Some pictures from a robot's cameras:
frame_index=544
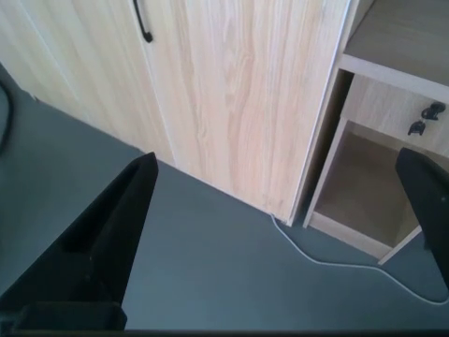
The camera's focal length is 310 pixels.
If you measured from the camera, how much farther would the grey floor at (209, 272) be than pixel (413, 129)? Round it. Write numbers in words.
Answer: forty-eight centimetres
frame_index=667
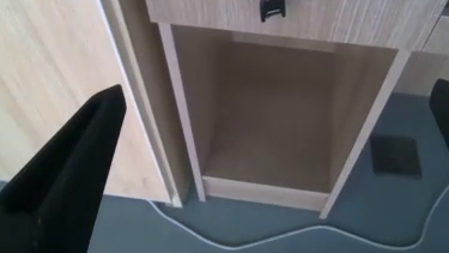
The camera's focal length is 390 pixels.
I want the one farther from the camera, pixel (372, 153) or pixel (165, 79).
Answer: pixel (372, 153)
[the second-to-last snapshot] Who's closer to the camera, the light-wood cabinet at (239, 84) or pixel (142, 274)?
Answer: the light-wood cabinet at (239, 84)
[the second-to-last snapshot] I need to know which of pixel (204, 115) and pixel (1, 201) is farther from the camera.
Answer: pixel (1, 201)
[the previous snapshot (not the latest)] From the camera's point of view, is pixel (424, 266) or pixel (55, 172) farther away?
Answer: pixel (55, 172)
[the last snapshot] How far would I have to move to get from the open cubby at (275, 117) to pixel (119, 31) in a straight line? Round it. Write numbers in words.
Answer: fifty centimetres
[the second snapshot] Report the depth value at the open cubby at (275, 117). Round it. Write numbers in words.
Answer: eighty-eight centimetres
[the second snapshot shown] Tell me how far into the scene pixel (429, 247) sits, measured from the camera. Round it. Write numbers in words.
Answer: eighty-seven centimetres
